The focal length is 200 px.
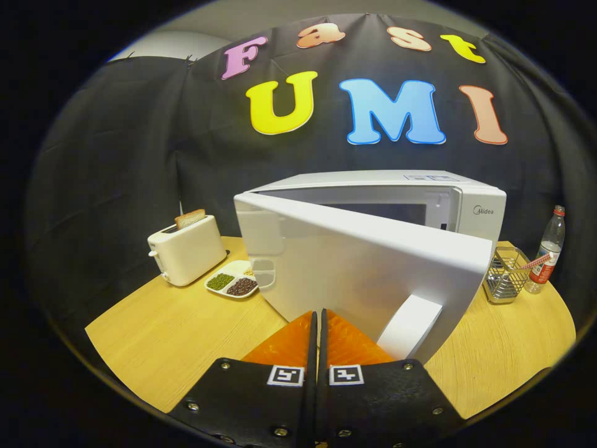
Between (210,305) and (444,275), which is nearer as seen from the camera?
(444,275)

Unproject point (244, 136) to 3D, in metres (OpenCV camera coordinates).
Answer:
(-0.232, -0.409, 0.747)

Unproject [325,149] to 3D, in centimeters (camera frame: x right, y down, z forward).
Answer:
(8.9, -30.2, 67.2)

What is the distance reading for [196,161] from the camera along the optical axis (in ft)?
2.733

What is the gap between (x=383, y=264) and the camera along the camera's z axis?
0.112 metres

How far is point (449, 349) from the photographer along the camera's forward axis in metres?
0.174

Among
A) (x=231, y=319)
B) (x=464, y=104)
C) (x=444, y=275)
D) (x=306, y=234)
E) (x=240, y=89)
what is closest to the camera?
(x=444, y=275)

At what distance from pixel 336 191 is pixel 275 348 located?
223 mm

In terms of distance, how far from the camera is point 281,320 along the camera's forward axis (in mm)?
330

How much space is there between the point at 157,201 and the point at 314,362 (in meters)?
1.017

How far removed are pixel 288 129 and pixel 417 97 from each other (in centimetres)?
49.4

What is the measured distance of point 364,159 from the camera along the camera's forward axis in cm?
63.9

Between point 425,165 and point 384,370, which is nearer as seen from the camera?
point 384,370

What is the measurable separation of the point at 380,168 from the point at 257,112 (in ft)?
1.800

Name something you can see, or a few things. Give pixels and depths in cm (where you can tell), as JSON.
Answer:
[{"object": "wire basket", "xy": [505, 275]}, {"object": "plastic bottle", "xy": [548, 249]}, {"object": "wooden table", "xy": [168, 336], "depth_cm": 28.8}, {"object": "white microwave", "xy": [472, 214], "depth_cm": 17.6}, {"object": "white toaster", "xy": [188, 250], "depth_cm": 49.4}]

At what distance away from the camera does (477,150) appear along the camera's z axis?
1.500 feet

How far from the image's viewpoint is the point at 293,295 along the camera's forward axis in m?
0.234

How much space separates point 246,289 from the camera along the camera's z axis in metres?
0.439
